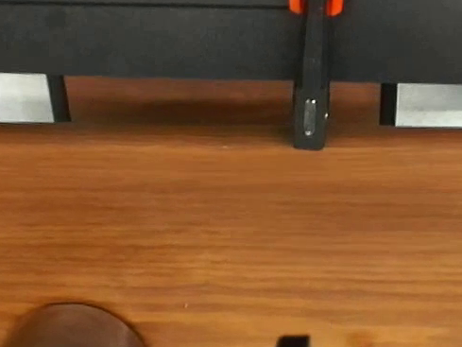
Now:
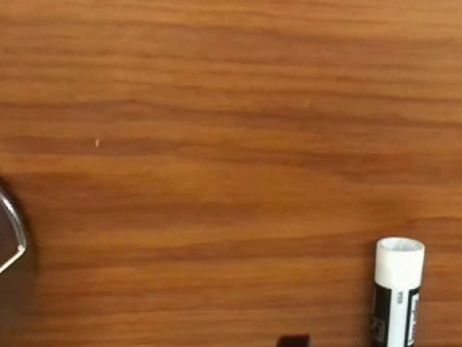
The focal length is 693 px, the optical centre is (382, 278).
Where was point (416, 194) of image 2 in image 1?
[372, 330]
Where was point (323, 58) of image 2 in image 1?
[316, 261]
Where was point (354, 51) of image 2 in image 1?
[334, 257]
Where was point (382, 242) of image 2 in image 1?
out of view
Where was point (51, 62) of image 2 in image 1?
[162, 267]
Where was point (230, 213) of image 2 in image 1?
[262, 341]
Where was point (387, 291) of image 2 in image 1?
out of view
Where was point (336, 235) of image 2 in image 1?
out of view
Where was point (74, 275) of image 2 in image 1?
out of view
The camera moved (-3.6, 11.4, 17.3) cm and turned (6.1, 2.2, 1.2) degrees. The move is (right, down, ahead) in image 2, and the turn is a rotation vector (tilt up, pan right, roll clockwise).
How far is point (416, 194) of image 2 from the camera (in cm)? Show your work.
Same point in image 1: (372, 330)
Lens distortion: small
Corrected for the turn = (372, 330) rotated by (-6.1, -2.2, -1.2) degrees = (347, 406)
Shift in y = 406 − 194 = 212 px
Pixels from centre = 406 − 278 = 128 px
Depth = (focal length × move down − pixels from centre × move ahead) / shift = (693 × 11.4 − 128 × 17.3) / 212 = (7900.2 − 2214.4) / 212 = 5685.8 / 212 = 26.8 cm
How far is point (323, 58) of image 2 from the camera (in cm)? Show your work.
Same point in image 1: (316, 261)
Lens distortion: small
Corrected for the turn = (316, 261) rotated by (-6.1, -2.2, -1.2) degrees = (289, 337)
Shift in y = 337 − 58 = 279 px
Pixels from centre = 337 − 278 = 59 px
Depth = (focal length × move down − pixels from centre × move ahead) / shift = (693 × 11.4 − 59 × 17.3) / 279 = (7900.2 − 1020.7) / 279 = 6879.5 / 279 = 24.7 cm
